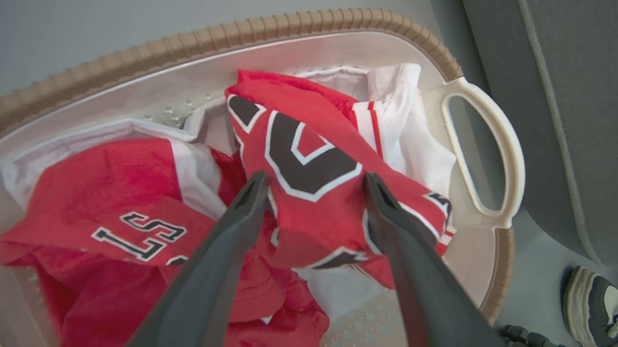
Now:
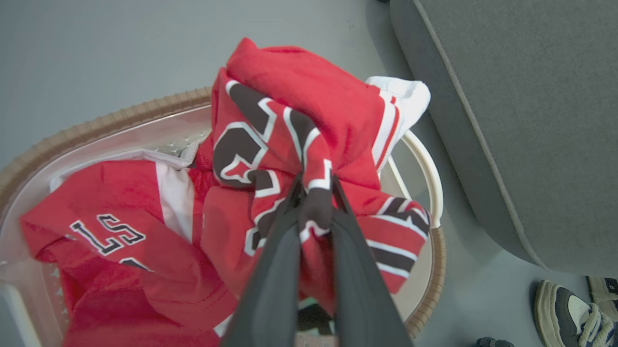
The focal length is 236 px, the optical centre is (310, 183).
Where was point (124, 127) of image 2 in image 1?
[107, 84]
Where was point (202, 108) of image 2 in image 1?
[214, 57]
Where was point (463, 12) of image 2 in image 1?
out of view
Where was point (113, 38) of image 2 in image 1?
out of view
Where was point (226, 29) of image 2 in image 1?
out of view
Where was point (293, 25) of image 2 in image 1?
out of view
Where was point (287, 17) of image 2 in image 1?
out of view
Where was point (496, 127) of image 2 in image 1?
[577, 97]
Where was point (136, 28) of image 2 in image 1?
out of view
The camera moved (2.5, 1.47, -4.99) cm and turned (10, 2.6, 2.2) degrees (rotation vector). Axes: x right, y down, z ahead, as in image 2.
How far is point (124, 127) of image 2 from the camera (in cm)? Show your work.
Same point in image 1: (107, 84)
Lens distortion: too large to triangulate
Depth: about 16.7 cm
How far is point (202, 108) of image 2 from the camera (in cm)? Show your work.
Same point in image 1: (214, 57)
Lens distortion: small
Corrected for the turn = (214, 57) rotated by (-10, -2.6, -2.2) degrees = (205, 108)
Parallax in x = 205 - 202 = 3 px, too small to triangulate
Depth: about 19.3 cm
